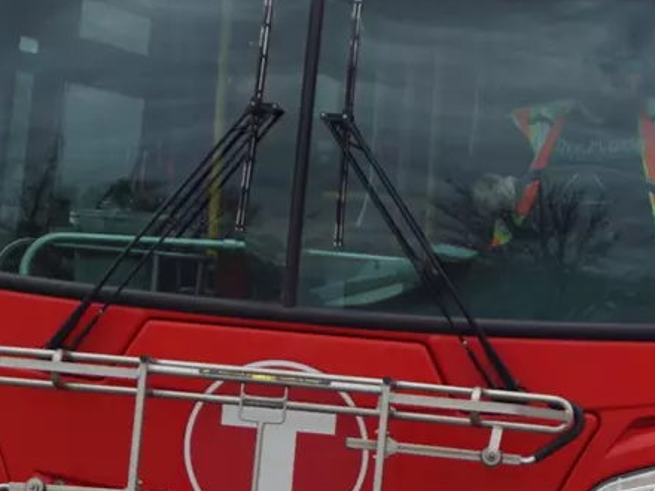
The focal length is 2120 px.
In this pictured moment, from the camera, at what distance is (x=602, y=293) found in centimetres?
569

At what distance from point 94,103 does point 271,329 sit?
0.82 meters

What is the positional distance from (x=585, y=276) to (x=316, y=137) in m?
0.82

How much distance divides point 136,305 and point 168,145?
451 mm

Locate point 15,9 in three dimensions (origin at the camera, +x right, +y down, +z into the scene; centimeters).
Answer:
(-87, -66, 594)

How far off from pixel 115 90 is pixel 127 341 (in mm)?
702

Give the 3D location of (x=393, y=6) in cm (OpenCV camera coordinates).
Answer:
(18, -64, 574)

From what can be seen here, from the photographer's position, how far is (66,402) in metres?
5.70

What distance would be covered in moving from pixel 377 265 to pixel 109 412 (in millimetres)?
817

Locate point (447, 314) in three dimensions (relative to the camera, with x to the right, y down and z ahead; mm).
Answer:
(316, 183, 5592)

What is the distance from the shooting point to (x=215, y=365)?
5615mm

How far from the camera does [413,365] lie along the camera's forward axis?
5595 mm

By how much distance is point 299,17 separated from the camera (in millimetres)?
5750

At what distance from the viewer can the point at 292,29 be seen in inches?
226

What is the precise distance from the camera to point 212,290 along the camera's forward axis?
571 cm

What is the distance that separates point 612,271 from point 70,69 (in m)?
1.59

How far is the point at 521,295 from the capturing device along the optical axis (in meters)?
5.68

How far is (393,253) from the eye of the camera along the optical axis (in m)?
5.67
